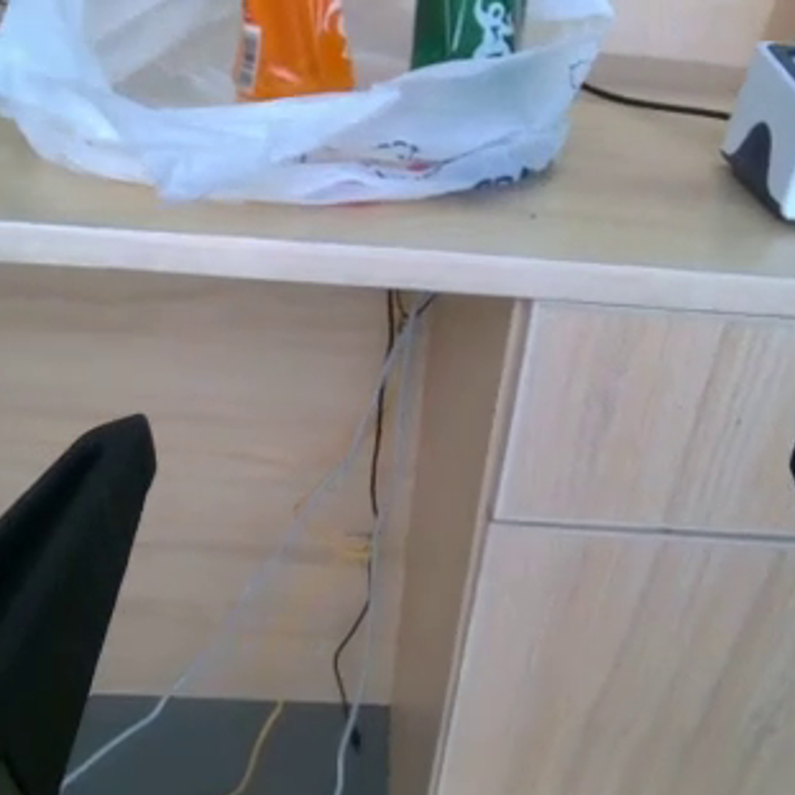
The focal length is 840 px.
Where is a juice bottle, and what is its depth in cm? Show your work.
Location: (292, 49)
Opposite edges: (239, 51), (348, 51)
Size in the image = 348 − 239 = 109 px
Physical size ≈ 6.1 cm
Distance from the camera = focal length × physical size / size in the image = 840 × 6.1 / 109 = 47.0 cm
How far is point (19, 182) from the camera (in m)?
0.407
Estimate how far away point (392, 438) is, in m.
0.952
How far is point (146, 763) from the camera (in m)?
1.181
